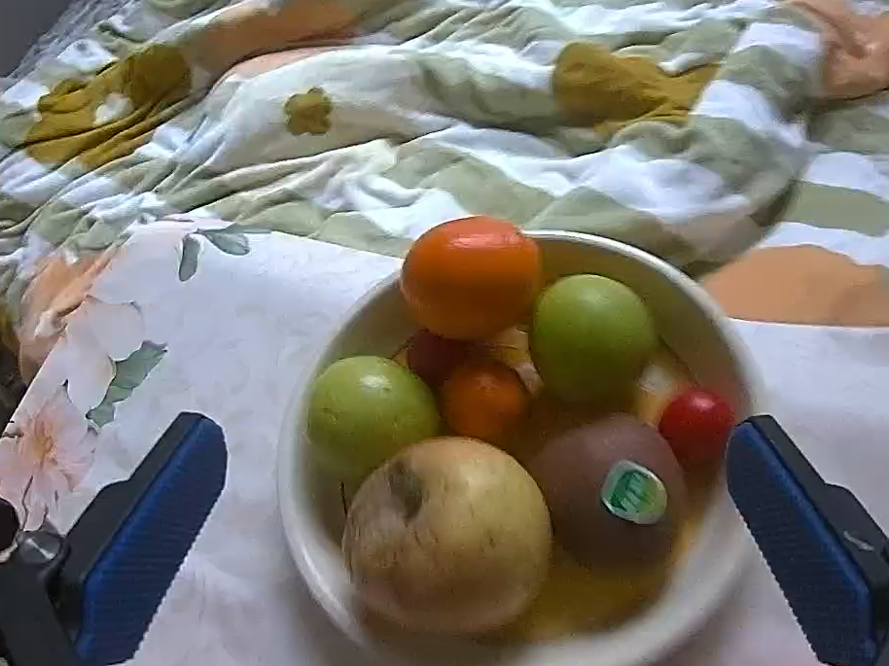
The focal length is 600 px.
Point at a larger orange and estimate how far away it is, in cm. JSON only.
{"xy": [472, 274], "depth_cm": 23.3}
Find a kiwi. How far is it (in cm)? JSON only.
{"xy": [613, 520], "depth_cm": 18.4}
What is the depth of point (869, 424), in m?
0.22
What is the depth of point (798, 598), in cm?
7.4
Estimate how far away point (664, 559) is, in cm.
18.7
